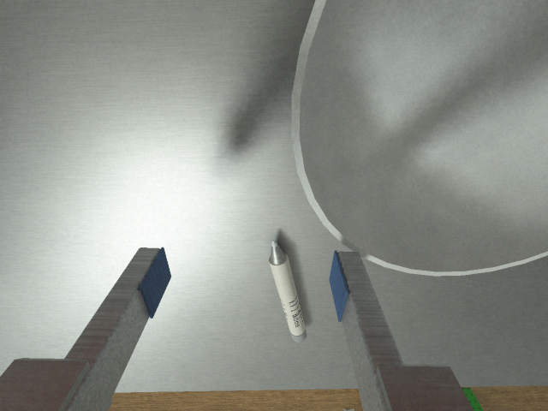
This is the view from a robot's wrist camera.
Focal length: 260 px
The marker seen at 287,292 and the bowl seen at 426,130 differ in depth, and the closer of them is the bowl.
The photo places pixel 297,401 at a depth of 226.1 cm.
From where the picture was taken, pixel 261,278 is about 20.8 cm away.
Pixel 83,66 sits 12.9 cm from the camera.
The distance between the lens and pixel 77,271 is 20.3 cm.
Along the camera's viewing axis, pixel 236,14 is 11.8 cm out.
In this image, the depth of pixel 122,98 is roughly 13.7 cm.
